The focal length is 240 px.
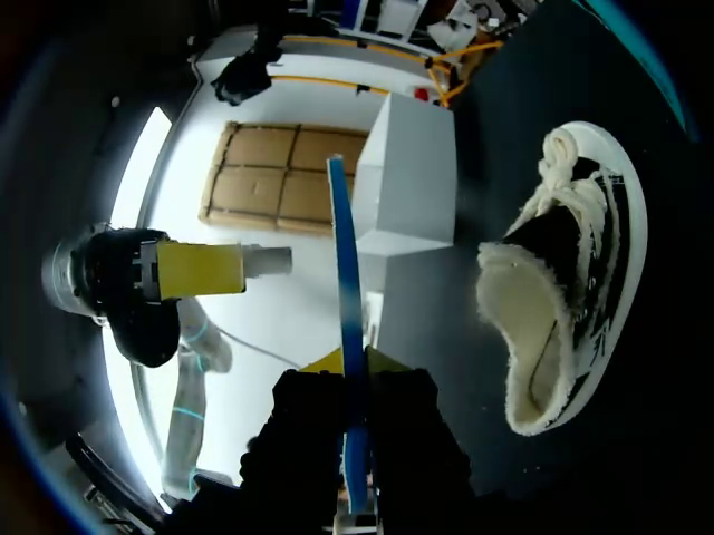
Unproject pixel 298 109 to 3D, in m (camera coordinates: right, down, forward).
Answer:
(-0.480, -1.262, 1.589)

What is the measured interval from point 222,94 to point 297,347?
179.3 centimetres

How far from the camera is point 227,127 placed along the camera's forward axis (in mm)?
1407

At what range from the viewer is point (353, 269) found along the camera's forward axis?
0.309ft

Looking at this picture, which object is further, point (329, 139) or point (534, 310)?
point (329, 139)

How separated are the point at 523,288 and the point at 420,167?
294 millimetres

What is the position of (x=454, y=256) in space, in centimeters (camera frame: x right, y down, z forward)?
(16.3, -1.3, 37.3)

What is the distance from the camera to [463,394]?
27.5 centimetres

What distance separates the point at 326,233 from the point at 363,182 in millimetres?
791

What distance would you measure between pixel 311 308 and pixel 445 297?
126.4 centimetres

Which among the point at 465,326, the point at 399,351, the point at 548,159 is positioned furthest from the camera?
the point at 399,351

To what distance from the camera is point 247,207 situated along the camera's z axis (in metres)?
1.409

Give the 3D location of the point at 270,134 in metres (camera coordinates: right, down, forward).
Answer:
(-0.632, -0.948, 1.453)

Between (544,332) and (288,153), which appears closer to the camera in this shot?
(544,332)

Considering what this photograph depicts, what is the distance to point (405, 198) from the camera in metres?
0.366

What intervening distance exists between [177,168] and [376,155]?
1815 millimetres

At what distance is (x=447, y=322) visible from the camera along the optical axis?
0.364 meters

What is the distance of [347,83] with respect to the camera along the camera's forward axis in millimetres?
1101

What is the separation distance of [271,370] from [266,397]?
238 millimetres

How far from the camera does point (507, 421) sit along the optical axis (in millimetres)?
180

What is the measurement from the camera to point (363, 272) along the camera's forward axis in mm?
1591

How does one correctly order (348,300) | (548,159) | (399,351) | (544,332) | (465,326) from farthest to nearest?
1. (399,351)
2. (465,326)
3. (544,332)
4. (548,159)
5. (348,300)

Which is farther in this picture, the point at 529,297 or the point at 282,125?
the point at 282,125
